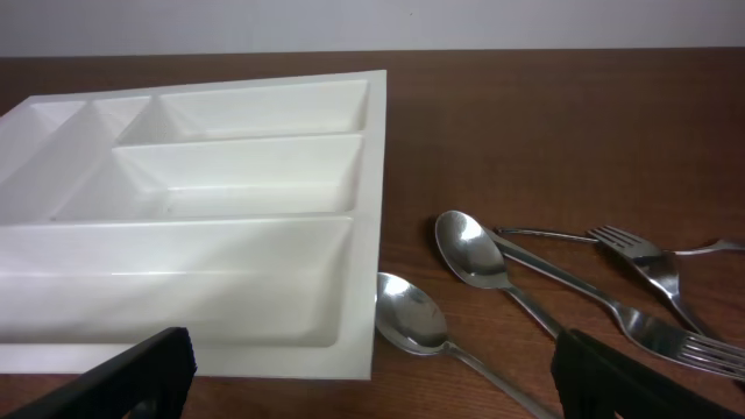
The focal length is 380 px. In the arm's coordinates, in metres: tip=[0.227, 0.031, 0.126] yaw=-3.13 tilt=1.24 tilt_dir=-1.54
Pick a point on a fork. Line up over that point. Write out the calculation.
Fork: pixel (692, 349)
Going straight down, the gripper lands: below the image
Error right in the image ≈ 0.182 m
Error up in the image ≈ 0.060 m
Image right, in the arm's axes = (cos(yaw), sin(yaw)) = (cos(-3.13), sin(-3.13)) = (-1.000, -0.012)
Image up, in the arm's axes = (-sin(yaw), cos(yaw)) = (0.012, -1.000)
Move = error right * image right + error up * image up = 0.182 * (-1.000, -0.012) + 0.060 * (0.012, -1.000) = (-0.181, -0.062) m
Goal = tip + move = (0.227, 0.031) + (-0.181, -0.062) = (0.046, -0.031) m
Length of the move = sqrt((-0.181)^2 + (-0.062)^2) = 0.191 m
Lined up before the move (within 0.02 m)? 0.191 >= 0.02, so no
